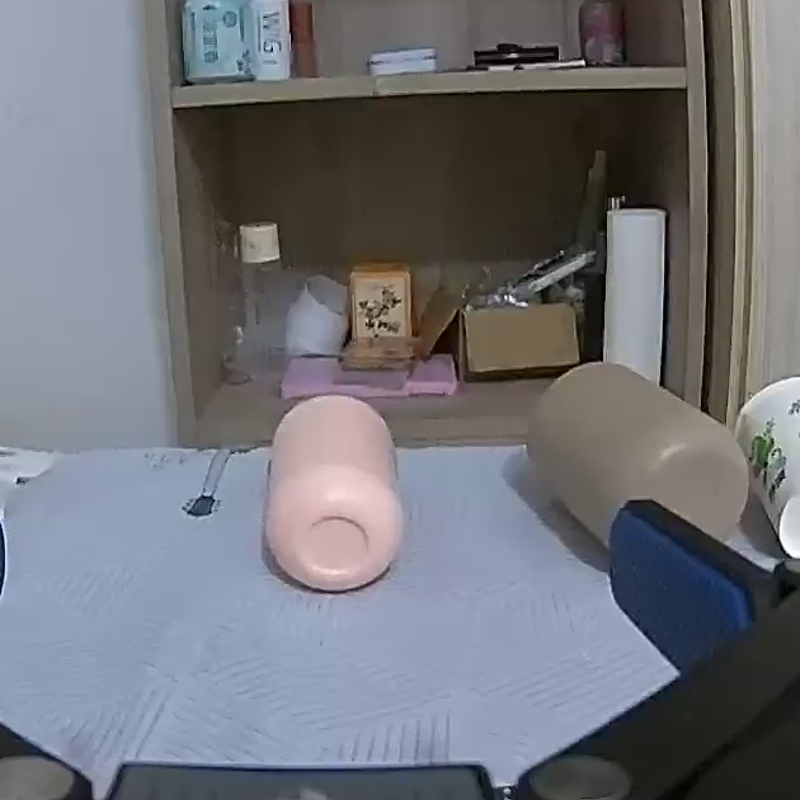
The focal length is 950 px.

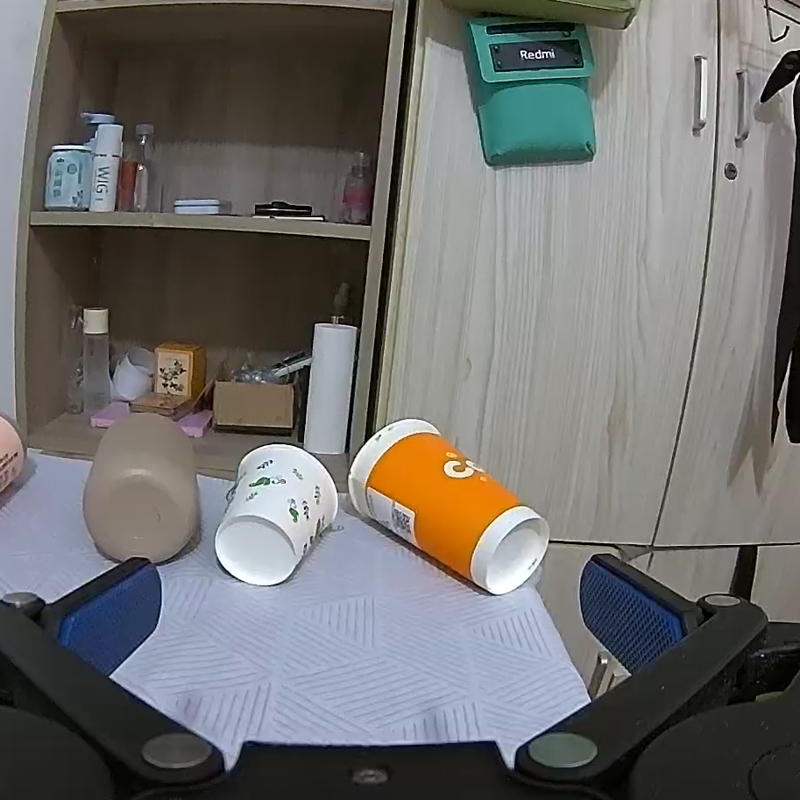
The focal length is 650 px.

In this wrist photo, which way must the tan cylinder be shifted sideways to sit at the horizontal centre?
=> Right.
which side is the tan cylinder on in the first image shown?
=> Right.
